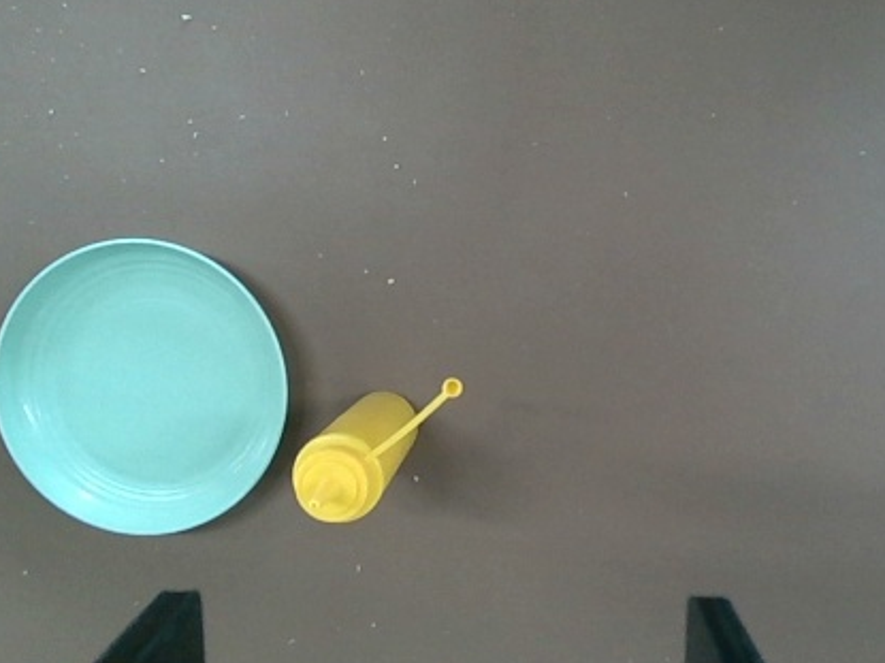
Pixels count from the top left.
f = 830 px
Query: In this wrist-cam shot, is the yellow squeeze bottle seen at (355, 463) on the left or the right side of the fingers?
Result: left
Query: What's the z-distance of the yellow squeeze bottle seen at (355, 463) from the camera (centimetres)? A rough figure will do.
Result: 42 centimeters
